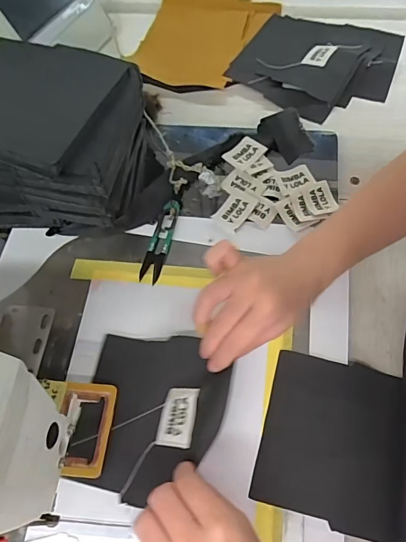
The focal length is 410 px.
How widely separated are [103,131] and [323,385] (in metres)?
0.327

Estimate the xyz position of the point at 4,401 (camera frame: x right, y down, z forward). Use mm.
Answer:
(-102, 70, 216)

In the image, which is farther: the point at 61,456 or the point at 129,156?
the point at 129,156

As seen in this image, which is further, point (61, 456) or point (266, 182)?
point (266, 182)

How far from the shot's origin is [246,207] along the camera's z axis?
1.560 ft

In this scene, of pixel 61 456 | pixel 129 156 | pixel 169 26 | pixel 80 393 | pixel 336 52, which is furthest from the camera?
pixel 169 26

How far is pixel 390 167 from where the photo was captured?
36.4cm

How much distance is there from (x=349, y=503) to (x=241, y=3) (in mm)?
704

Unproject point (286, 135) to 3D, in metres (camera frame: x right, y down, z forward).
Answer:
(0.108, -0.166, 0.526)

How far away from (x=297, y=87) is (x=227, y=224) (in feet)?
0.818

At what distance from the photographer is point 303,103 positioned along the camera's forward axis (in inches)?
22.38

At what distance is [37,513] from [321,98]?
570 mm

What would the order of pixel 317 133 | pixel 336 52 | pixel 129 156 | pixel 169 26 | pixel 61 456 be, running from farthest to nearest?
pixel 169 26 > pixel 336 52 > pixel 317 133 > pixel 129 156 > pixel 61 456

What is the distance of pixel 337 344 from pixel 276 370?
73mm

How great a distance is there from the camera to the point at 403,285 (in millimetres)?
435

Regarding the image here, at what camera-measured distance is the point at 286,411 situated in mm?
367

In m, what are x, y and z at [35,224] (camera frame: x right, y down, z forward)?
(-0.190, -0.048, 0.495)

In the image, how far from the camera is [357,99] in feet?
1.876

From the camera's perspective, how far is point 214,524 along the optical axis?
0.244 metres

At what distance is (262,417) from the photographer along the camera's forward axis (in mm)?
365

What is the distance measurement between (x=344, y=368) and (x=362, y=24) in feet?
1.821

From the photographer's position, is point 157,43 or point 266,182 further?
point 157,43

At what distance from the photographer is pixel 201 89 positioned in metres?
0.600
